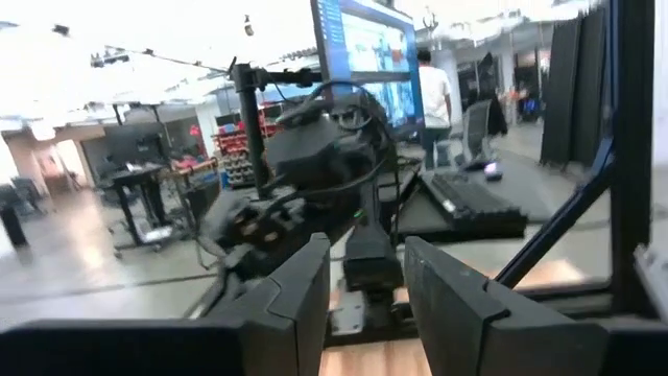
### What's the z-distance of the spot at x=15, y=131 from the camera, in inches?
Approximately 184.5 inches.

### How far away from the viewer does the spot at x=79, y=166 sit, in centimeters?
Approximately 517.1 centimeters.

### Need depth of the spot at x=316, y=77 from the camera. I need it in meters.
1.029 meters from the camera.

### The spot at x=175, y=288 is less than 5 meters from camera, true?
yes

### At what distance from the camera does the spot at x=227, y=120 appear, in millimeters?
5145 millimeters or so.

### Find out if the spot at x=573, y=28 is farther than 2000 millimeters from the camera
yes

